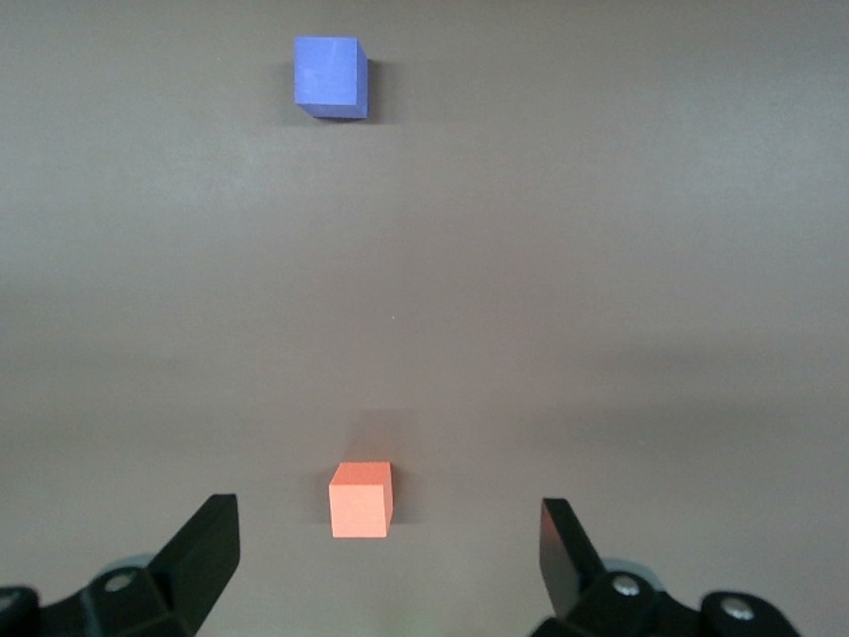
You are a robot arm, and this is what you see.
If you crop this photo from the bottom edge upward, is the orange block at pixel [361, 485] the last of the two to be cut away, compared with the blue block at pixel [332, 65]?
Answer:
no
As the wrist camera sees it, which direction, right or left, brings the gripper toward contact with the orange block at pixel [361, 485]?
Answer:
left
